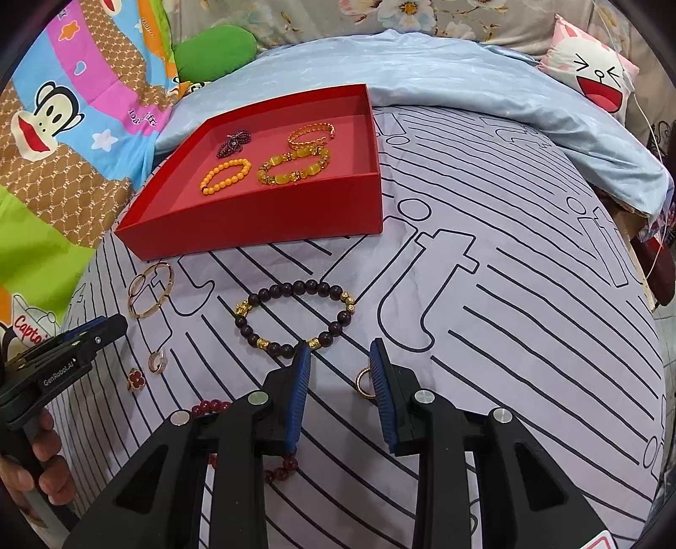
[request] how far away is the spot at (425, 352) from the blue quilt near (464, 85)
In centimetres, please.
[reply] 41.8 centimetres
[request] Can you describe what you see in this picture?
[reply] Black gripper jaws reach over a striped, patterned bedspread with bracelets and rings scattered on it, near an open red box holding more jewelry, with colorful bedding and cushions around.
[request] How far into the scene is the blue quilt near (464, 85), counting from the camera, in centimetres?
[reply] 29.2 centimetres
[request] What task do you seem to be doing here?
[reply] Sorting jewelry into a box
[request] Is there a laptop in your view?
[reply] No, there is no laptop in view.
